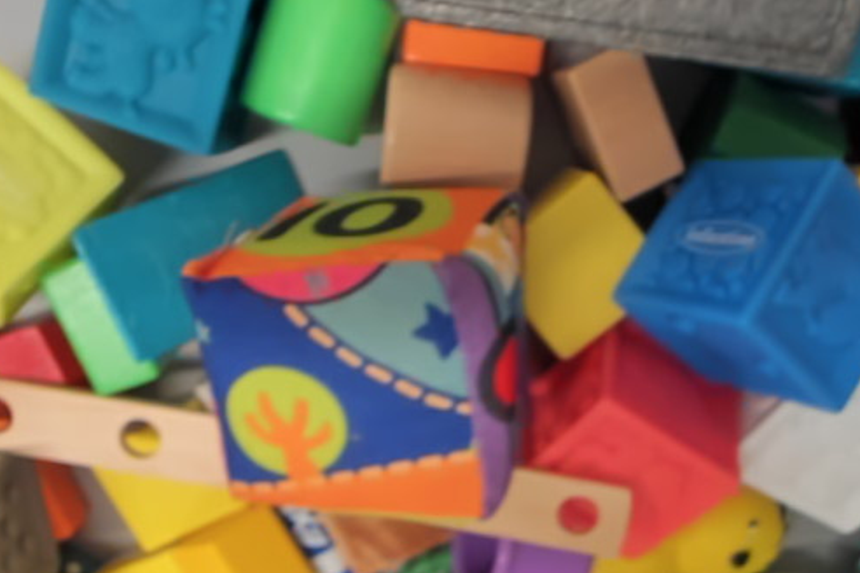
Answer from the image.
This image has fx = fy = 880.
Operator: From the camera's viewpoint, on which side of the fabric cube at 355,325 is the red block at 624,414 located: left or right?
(A) right (B) left
Robot: A
Operator: As the camera sees it, on which side, left or right, is the red block at 624,414 free to be touched without a sideways swipe also catching the fabric cube at 355,325?
(A) right (B) left
Robot: A
Operator: Treated as a south-up map, would the red block at 624,414 lie to the north of the fabric cube at 355,325?
(A) no (B) yes
Robot: B
Operator: Pulling the yellow block at 584,240 toward the side edge of the photo it's farthest from: right or left?
(A) left (B) right
Robot: A
